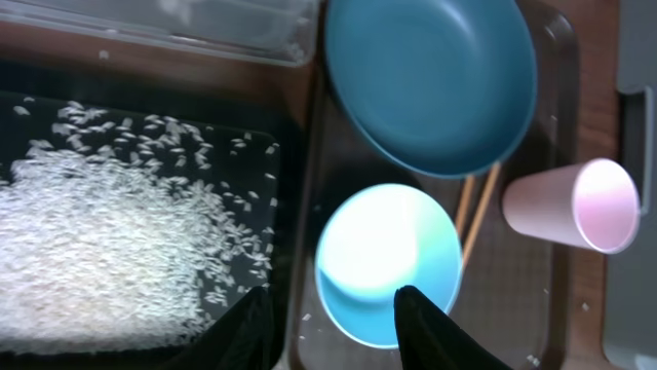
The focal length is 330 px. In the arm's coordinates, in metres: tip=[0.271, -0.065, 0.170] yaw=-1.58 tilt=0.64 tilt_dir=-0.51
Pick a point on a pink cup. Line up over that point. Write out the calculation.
Pink cup: pixel (571, 206)
Going straight down, the gripper lands at: (252, 248)
Error right in the picture: about 0.233 m
Error up in the picture: about 0.034 m
Picture right, in the arm's axes = (cos(yaw), sin(yaw)) = (cos(-1.58), sin(-1.58)) = (-0.009, -1.000)
Picture up, in the arm's axes = (-sin(yaw), cos(yaw)) = (1.000, -0.009)
Move = error right * picture right + error up * picture up = 0.233 * (-0.009, -1.000) + 0.034 * (1.000, -0.009) = (0.032, -0.233) m
New position = tip + move = (0.271, -0.065) + (0.032, -0.233) = (0.303, -0.298) m
Length of the move = sqrt(0.032^2 + (-0.233)^2) = 0.235 m
Lined up already (within 0.02 m)? 0.235 >= 0.02, so no
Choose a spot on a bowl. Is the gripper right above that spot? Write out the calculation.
Bowl: pixel (388, 247)
Going straight down, the gripper lands at: (252, 248)
Error right in the picture: about 0.117 m
Error up in the picture: about -0.001 m
Picture right, in the arm's axes = (cos(yaw), sin(yaw)) = (cos(-1.58), sin(-1.58)) = (-0.009, -1.000)
Picture up, in the arm's axes = (-sin(yaw), cos(yaw)) = (1.000, -0.009)
Move = error right * picture right + error up * picture up = 0.117 * (-0.009, -1.000) + (-0.001) * (1.000, -0.009) = (-0.002, -0.117) m
New position = tip + move = (0.271, -0.065) + (-0.002, -0.117) = (0.269, -0.182) m
Length of the move = sqrt((-0.002)^2 + (-0.117)^2) = 0.117 m
Lined up (within 0.02 m)? 0.117 >= 0.02, so no
